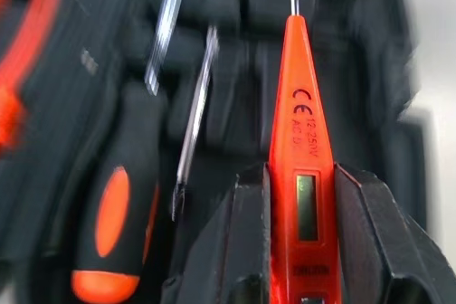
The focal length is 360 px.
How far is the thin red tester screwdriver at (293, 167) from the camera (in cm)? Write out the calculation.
Physical span ≈ 1.7 cm
Endpoints: (269, 167), (333, 167)
Span in pixels = 333 − 269 = 64 px
Distance = focal length × physical span / span in pixels = 360 × 1.7 / 64 = 9.6 cm
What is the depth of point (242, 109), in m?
0.147
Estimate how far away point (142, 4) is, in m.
0.156
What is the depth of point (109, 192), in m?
0.118
